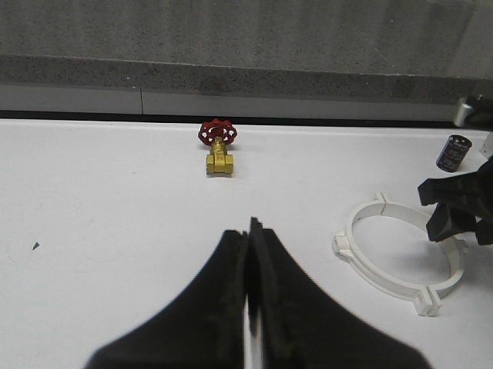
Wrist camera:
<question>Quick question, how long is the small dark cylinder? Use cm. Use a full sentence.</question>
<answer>Measured end to end, the small dark cylinder is approximately 5.4 centimeters.</answer>
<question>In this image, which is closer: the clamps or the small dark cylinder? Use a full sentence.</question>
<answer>Of the two, the clamps and the small dark cylinder, the one nearest the camera is the clamps.</answer>
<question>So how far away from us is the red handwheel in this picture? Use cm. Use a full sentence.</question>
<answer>Seen from the camera, the red handwheel lies at a depth of 50.6 centimeters.</answer>
